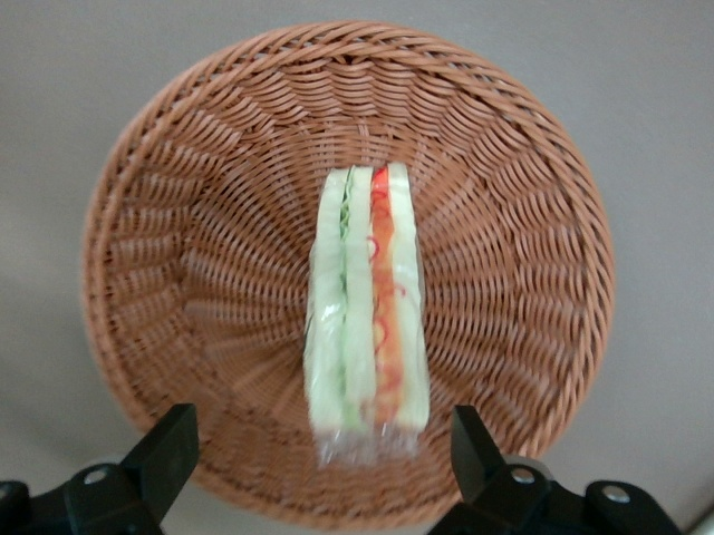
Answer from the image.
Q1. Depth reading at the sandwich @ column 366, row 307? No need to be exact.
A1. around 19 centimetres

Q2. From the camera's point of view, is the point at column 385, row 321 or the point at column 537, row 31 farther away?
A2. the point at column 537, row 31

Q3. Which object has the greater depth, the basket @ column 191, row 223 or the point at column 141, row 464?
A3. the basket @ column 191, row 223

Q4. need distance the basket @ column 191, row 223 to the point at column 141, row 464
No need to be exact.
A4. around 19 centimetres

